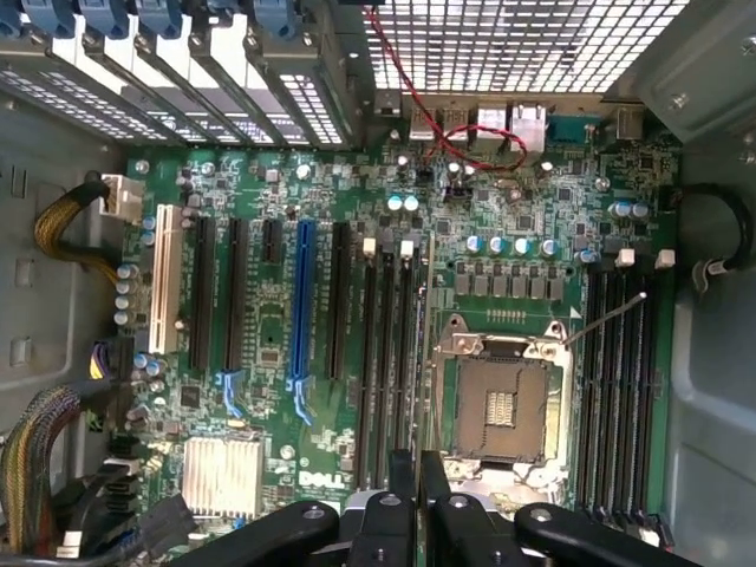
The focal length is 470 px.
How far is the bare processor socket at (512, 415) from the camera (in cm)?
26.2
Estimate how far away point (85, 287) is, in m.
0.264
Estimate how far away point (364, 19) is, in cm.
17.4
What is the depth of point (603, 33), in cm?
17.2
